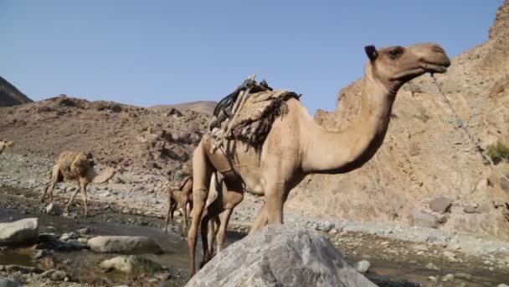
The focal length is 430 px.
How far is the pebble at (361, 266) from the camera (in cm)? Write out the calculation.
Opposite edges: (354, 266), (370, 266)
Actual size ≈ 30.8 cm
Size in pixels = 370 - 354 = 16 px
Distance from the camera = focal length × actual size / size in pixels = 430 × 30.8 / 16 = 827.8 cm
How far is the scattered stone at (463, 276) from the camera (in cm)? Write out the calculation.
Opposite edges: (452, 274), (471, 277)
Actual size ≈ 35.7 cm
Size in pixels = √((471 - 452)² + (277 - 274)²) = 19 px
Distance from the camera = focal length × actual size / size in pixels = 430 × 35.7 / 19 = 807.9 cm
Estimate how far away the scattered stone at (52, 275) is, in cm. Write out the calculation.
Opposite edges: (40, 274), (67, 275)
Actual size ≈ 31.9 cm
Size in pixels = √((67 - 40)² + (275 - 274)²) = 27 px
Distance from the camera = focal length × actual size / size in pixels = 430 × 31.9 / 27 = 508.0 cm
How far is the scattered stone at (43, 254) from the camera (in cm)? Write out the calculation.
Opposite edges: (33, 257), (50, 250)
Actual size ≈ 26.9 cm
Size in pixels = √((50 - 33)² + (257 - 250)²) = 18 px
Distance from the camera = focal length × actual size / size in pixels = 430 × 26.9 / 18 = 642.6 cm
